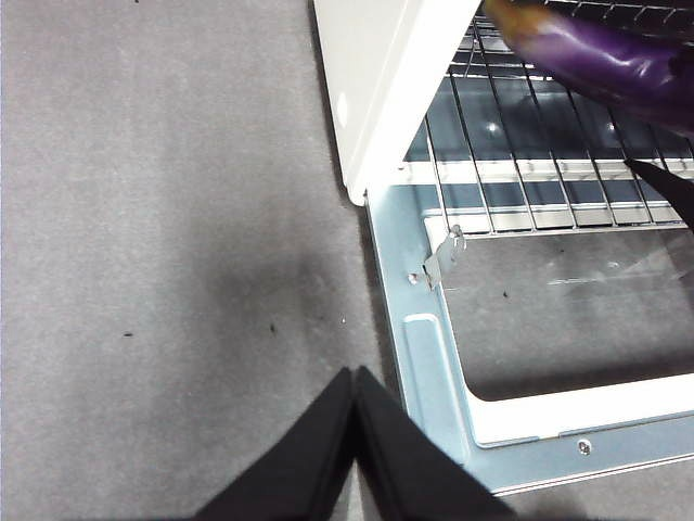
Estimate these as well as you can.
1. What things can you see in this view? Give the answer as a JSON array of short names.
["purple eggplant", "wire rack", "open appliance door with a window", "white appliance casing", "grey surface", "dark gripper fingers", "dark pointed shape at the right edge"]
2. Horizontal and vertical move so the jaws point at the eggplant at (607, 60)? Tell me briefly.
Shift 4.7 inches right and 3.1 inches up.
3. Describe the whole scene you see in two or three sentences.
A small oven-like appliance with its door folded down sits on a plain grey surface, and a shiny purple eggplant lies on its wire rack. The door has a metallic frame around a clear window, and part of the white casing is visible at the top. Dark gripper fingers come in from the bottom edge, and another dark pointed shape comes in from the right.
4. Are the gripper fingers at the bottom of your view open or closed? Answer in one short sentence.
The fingers look closed, with their tips together.
